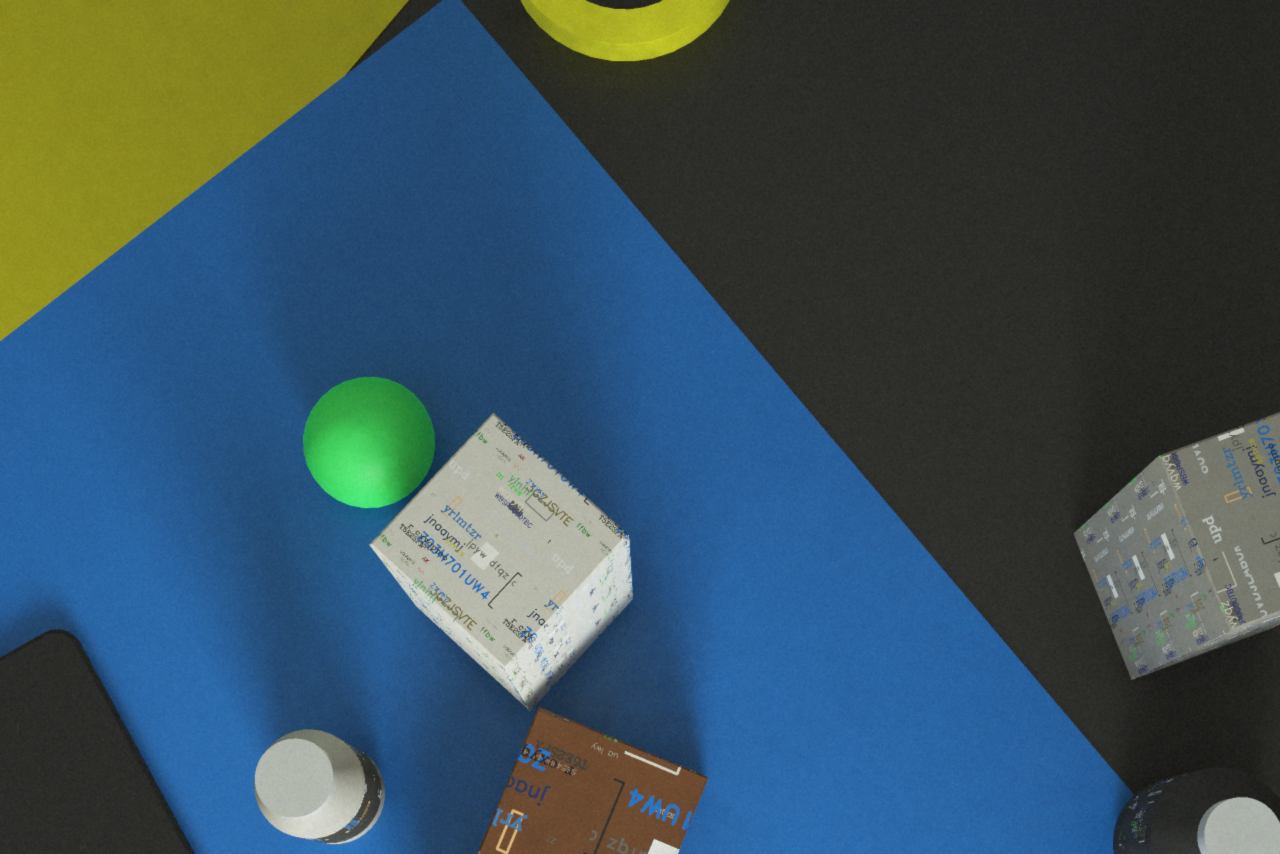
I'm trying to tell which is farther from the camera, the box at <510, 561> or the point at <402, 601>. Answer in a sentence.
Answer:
The point at <402, 601> is more distant.
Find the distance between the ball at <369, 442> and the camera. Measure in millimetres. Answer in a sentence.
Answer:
The camera is 1079 millimetres from the ball at <369, 442>.
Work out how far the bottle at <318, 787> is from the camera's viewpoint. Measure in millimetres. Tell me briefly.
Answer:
Approximately 978 millimetres.
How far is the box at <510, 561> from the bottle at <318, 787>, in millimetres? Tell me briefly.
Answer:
About 125 millimetres apart.
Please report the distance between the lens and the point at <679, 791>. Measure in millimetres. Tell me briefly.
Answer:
About 1050 millimetres from the camera.
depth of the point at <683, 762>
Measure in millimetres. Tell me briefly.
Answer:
Somewhere near 1109 millimetres.
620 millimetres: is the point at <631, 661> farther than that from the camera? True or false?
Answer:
True
